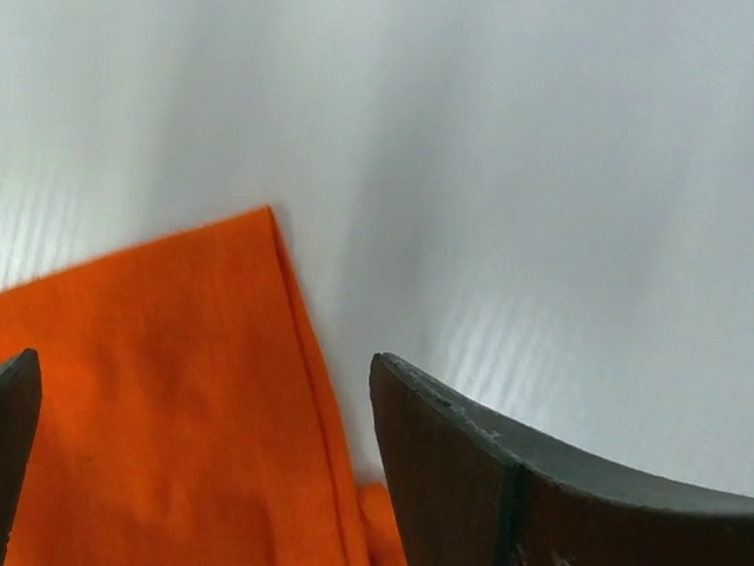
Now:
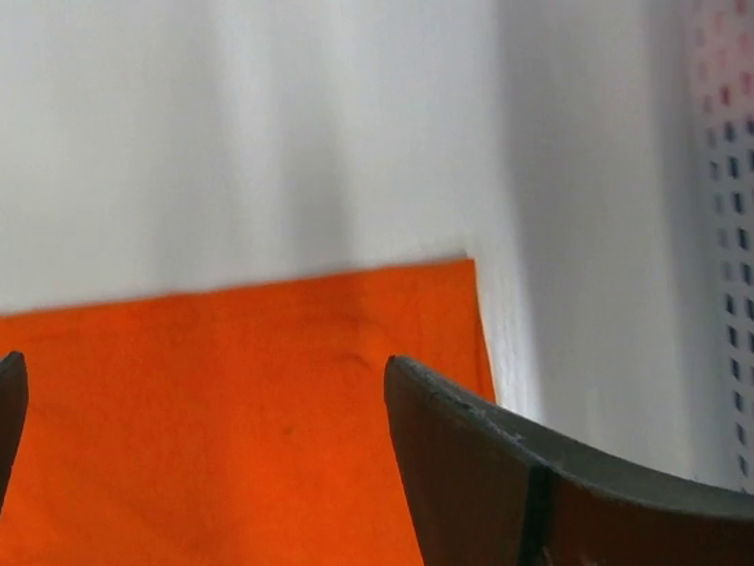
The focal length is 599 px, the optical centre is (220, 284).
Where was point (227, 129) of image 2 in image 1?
out of view
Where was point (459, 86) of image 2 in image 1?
out of view
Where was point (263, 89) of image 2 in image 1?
out of view
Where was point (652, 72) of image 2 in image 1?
out of view
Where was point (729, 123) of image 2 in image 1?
out of view
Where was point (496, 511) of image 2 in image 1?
on the gripper
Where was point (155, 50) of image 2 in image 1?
out of view
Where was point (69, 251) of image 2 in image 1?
out of view
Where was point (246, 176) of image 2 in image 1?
out of view
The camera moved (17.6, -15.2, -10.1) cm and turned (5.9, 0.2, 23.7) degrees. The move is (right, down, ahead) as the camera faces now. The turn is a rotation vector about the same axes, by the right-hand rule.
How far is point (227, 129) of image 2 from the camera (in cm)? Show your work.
Match in image 1: out of view, so can't triangulate
Depth by eye: about 23.5 cm
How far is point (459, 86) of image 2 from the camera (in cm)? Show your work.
Match in image 1: out of view, so can't triangulate
Depth by eye: about 22.1 cm
